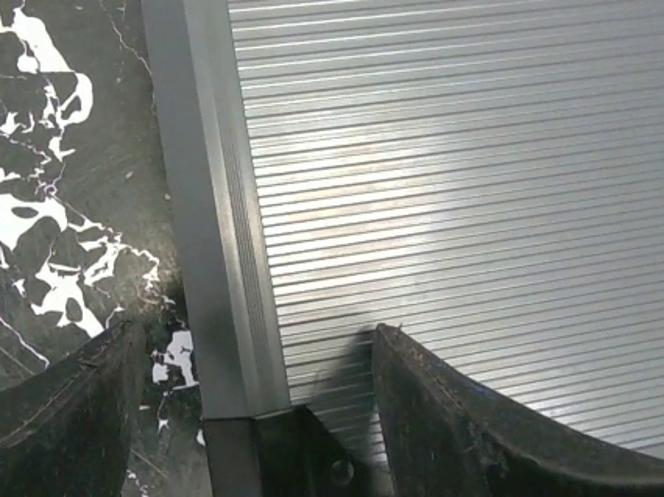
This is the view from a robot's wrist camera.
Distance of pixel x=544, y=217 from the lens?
About 0.165 m
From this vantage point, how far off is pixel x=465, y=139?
About 0.162 m
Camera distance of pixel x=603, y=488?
About 0.052 m
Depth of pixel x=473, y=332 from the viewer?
About 0.158 m
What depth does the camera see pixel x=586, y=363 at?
About 0.164 m
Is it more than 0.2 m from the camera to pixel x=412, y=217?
No
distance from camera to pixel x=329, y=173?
About 0.153 m
